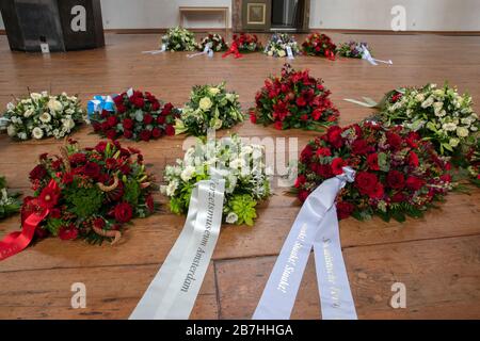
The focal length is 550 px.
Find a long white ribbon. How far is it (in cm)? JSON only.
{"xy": [325, 259], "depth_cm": 214.4}
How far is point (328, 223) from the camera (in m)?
2.32
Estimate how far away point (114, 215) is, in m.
2.31
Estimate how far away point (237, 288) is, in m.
2.03
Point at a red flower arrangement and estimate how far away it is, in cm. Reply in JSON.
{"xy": [378, 171], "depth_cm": 241.3}
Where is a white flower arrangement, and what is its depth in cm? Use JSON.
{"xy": [225, 167], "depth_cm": 238.2}
